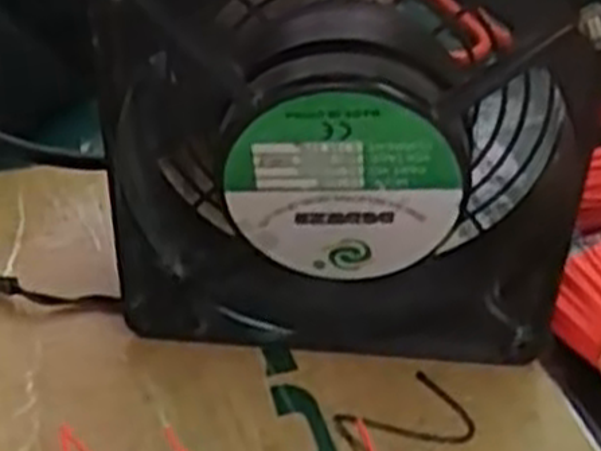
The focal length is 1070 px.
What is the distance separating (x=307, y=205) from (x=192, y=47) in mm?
50

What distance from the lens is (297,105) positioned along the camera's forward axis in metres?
0.254

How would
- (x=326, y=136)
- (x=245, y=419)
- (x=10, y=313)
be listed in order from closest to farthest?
(x=326, y=136)
(x=245, y=419)
(x=10, y=313)

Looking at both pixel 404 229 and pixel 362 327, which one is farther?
pixel 362 327

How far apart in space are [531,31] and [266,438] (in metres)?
0.125

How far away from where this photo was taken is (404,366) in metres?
0.306

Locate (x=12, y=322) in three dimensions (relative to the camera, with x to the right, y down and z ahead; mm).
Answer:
(-85, 29, 316)

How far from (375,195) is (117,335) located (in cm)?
9.3

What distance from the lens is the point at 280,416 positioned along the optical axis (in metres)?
0.291

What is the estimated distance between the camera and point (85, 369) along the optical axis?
302 millimetres

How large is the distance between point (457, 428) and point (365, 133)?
0.087 m

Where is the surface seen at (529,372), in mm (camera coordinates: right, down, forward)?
(65, 42, 305)

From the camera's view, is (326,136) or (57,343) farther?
(57,343)

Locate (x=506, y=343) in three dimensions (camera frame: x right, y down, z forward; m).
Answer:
(0.058, 0.033, 0.303)

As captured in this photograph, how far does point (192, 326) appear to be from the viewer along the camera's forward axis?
0.306 metres

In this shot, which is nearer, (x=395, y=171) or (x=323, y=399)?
(x=395, y=171)

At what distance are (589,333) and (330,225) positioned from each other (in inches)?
3.03

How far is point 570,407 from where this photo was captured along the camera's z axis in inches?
11.65

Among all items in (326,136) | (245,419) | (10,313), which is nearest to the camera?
(326,136)

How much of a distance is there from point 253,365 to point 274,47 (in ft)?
0.306

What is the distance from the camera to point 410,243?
0.911 feet

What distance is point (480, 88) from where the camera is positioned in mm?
247

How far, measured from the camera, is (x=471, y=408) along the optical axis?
294 millimetres
